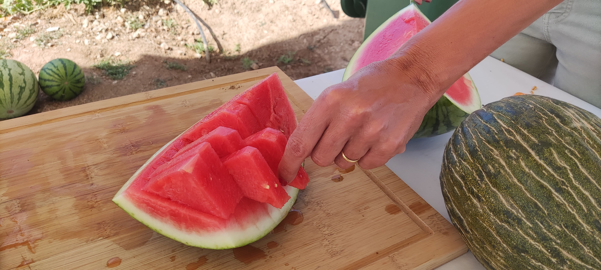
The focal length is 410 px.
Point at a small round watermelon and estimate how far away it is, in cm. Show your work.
Position in the image: (62, 79)
Endpoints: (40, 73), (83, 85)
Size in pixels = sqrt((83 - 40)^2 + (85 - 73)^2) = 45 px
Physical size ≈ 19.0 cm
Distance from the camera = focal length * physical size / size in pixels = 410 * 19.0 / 45 = 173.1 cm
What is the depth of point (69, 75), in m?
1.749
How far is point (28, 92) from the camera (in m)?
1.601
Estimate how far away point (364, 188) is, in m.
0.933
